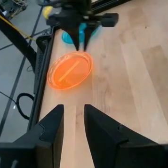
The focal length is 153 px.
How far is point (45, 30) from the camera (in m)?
2.790
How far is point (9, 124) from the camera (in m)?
1.810
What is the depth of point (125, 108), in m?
0.344
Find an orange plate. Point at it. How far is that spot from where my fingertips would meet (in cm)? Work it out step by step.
Where the fingertips would meet: at (75, 113), depth ≈ 11.0 cm
Orange plate: at (70, 70), depth ≈ 50.0 cm
Forward = object depth − fingertip depth = 50.0 − 11.0 = 39.0 cm
Right of the fingertips ≈ 1.7 cm
Down from the fingertips ≈ -6.9 cm
Distance = √(forward² + right² + down²) = √(39.0² + 1.7² + (-6.9)²) = 39.6 cm
